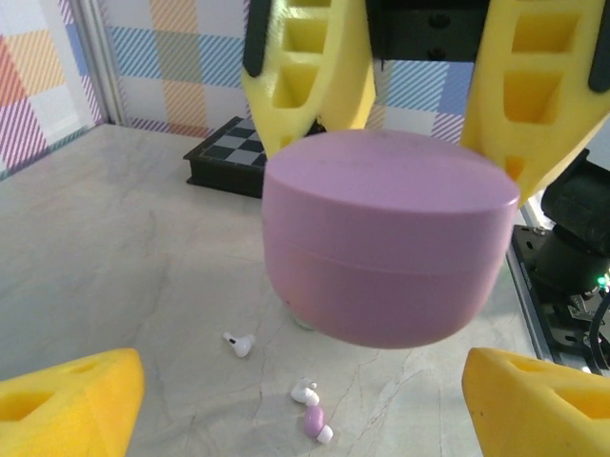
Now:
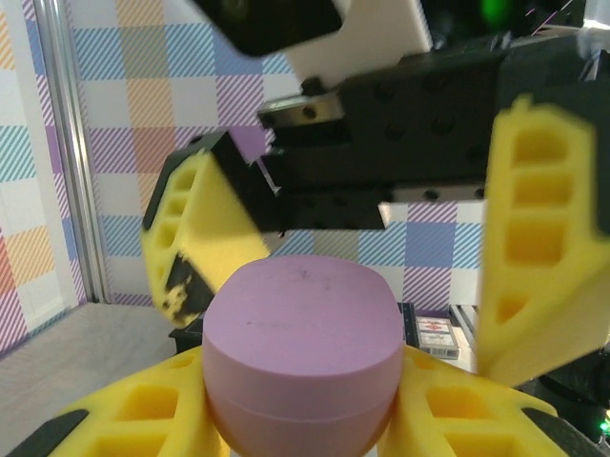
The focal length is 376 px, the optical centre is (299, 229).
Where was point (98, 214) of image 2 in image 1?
[105, 24]
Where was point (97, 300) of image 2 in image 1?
[114, 122]
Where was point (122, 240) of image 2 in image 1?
[134, 58]
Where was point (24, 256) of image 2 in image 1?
[30, 63]
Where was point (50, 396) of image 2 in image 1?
[73, 202]
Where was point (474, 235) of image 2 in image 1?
hidden
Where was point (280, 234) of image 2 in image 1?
moved
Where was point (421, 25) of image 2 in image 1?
out of view
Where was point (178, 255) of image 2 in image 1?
moved
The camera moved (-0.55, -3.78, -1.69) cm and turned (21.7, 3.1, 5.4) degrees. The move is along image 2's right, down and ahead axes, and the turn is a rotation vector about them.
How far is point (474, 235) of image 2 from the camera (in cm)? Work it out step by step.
In image 1: hidden, so can't triangulate
Depth by eye ~ 68.1 cm
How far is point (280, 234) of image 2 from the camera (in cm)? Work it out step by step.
In image 1: it moved, so can't triangulate
Depth by eye ~ 18.7 cm
